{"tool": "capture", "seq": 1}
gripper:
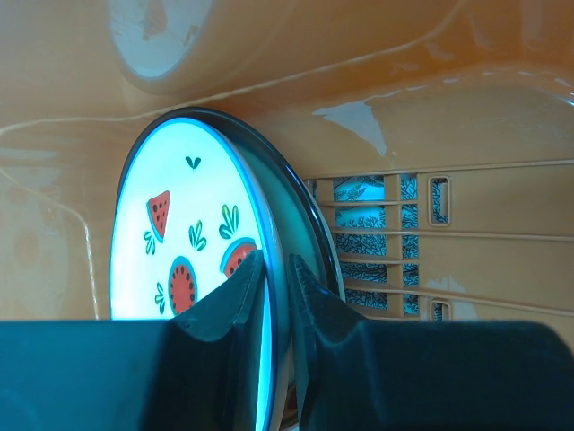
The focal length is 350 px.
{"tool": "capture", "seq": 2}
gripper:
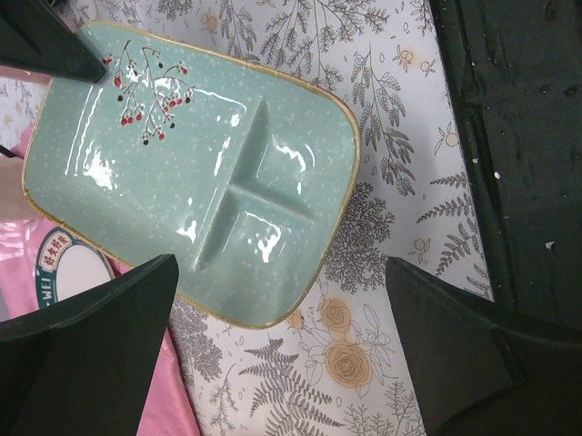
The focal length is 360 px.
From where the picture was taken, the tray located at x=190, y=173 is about 0.221 m away.
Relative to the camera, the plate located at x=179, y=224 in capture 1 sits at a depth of 0.225 m.
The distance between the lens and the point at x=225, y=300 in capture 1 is 0.093 m.
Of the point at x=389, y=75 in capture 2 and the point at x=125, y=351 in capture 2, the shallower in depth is the point at x=125, y=351 in capture 2.
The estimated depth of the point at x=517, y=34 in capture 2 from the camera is 0.207 m.
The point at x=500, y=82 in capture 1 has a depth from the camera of 0.151 m.
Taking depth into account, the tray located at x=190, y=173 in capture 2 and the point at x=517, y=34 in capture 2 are 0.212 m apart.
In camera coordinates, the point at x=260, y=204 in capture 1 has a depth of 0.133 m.
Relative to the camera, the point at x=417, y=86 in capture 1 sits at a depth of 0.170 m.
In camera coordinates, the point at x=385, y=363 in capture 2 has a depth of 0.272 m.
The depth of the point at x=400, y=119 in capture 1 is 0.179 m.
